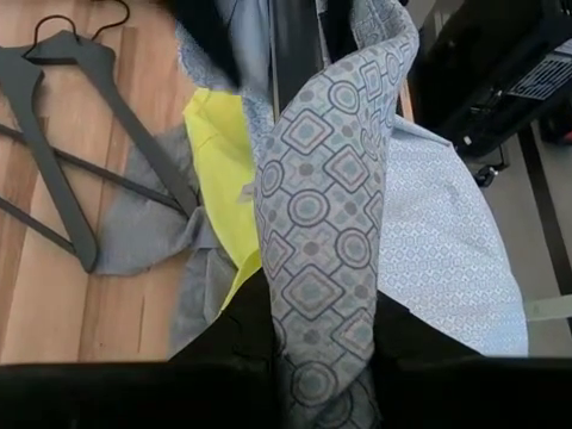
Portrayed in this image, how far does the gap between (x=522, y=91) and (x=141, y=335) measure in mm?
1103

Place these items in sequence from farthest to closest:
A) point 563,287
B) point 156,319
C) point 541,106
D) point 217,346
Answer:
point 563,287, point 541,106, point 156,319, point 217,346

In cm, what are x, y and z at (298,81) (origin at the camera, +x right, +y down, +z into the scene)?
(0.3, -3.7, 10.8)

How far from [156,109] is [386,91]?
1.383ft

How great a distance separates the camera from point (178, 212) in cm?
40.3

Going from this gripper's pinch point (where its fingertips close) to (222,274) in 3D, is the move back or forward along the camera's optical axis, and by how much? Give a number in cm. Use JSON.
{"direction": "forward", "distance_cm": 26.3}

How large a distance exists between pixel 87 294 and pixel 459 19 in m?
1.245

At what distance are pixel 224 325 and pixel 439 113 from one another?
4.263 feet

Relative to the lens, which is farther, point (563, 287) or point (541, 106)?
point (563, 287)

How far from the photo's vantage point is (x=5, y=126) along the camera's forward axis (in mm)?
407

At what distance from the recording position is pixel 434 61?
1280 millimetres

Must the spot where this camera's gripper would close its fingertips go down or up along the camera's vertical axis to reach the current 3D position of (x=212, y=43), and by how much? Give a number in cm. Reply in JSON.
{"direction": "up", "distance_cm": 7.1}

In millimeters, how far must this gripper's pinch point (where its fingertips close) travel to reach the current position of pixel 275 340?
41

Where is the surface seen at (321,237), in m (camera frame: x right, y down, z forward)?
(0.006, 0.004, 0.072)

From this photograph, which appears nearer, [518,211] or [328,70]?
[328,70]

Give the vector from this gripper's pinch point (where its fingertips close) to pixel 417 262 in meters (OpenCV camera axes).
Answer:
(0.112, 0.025, 0.240)

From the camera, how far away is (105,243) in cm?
38.3

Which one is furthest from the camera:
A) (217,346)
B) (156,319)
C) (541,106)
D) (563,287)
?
(563,287)

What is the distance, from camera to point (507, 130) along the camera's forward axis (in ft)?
3.899

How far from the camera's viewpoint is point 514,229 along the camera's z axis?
4.685 ft

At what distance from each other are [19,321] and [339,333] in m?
0.396

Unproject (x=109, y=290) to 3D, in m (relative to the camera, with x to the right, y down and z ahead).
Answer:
(-0.178, 0.076, 0.376)

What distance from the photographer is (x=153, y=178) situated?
419 mm

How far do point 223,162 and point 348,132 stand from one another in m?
0.351

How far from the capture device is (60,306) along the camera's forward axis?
1.192 feet

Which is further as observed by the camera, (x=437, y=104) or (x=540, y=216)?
(x=540, y=216)

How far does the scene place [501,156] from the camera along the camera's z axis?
4.642ft
